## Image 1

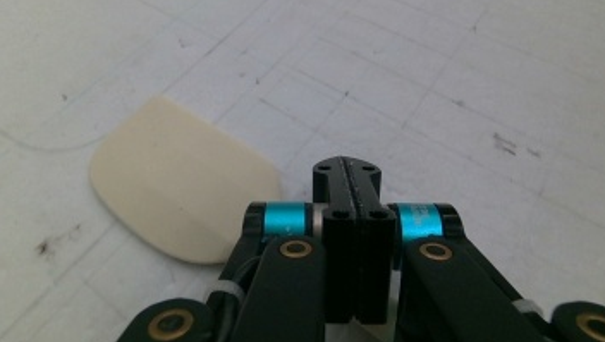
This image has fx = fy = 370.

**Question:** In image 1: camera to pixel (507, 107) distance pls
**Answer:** 13.1 cm

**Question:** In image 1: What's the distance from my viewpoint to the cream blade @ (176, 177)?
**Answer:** 12.0 cm

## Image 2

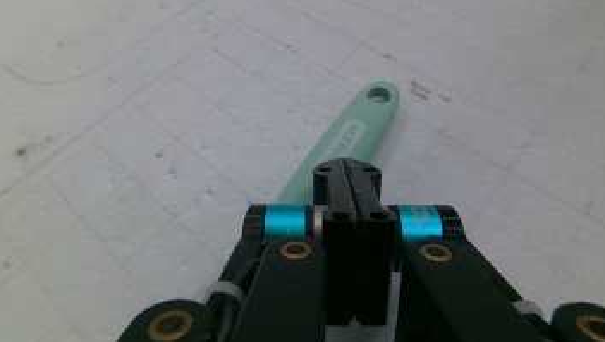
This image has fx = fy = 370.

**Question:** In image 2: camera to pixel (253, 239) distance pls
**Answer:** 7.8 cm

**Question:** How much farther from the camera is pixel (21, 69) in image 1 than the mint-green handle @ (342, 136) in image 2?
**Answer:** 4.0 cm

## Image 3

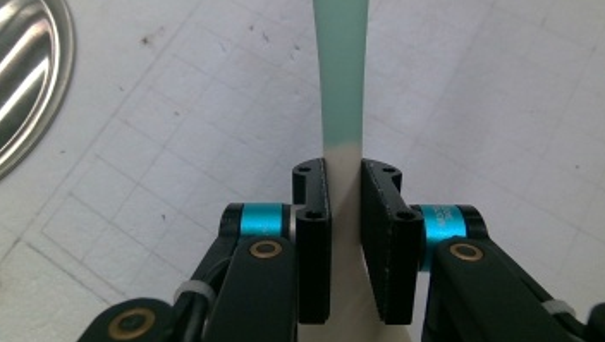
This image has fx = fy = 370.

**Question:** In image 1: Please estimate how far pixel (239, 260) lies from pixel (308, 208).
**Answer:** 1.8 cm

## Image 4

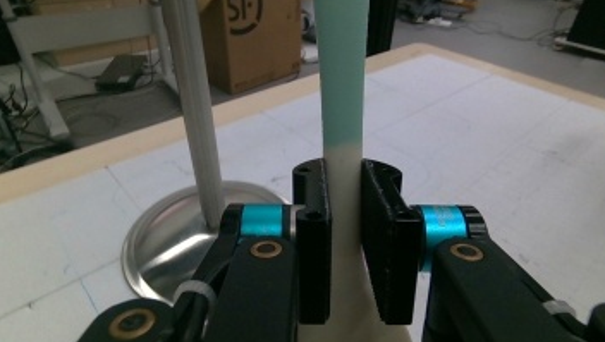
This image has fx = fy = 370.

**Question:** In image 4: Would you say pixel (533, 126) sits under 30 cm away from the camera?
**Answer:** nope

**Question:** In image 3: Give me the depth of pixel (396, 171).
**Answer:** 9.9 cm

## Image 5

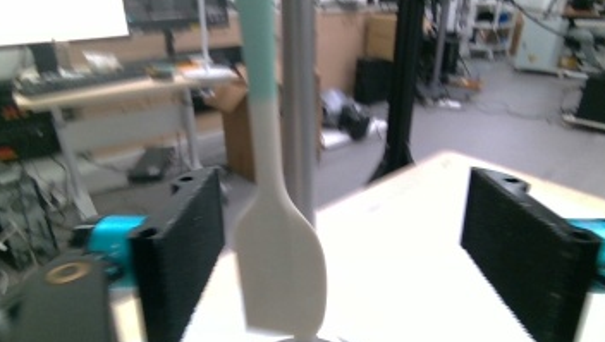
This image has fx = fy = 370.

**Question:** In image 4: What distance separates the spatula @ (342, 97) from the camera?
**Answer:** 9.3 cm

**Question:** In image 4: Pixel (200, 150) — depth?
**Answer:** 25.7 cm

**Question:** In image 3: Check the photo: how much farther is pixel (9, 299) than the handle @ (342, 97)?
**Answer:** 6.1 cm

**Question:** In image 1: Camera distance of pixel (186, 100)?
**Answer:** 13.6 cm

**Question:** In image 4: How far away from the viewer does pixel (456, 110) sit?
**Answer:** 52.4 cm

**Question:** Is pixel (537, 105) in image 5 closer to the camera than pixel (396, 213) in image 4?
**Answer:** nope

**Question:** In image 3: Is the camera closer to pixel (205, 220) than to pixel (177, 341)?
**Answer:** nope

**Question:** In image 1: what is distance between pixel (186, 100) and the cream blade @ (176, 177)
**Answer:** 3.2 cm

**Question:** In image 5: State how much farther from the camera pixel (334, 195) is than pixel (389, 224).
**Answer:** 144.9 cm

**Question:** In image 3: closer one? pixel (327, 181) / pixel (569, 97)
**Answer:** pixel (327, 181)

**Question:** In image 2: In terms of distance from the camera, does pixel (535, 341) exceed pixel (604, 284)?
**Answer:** nope

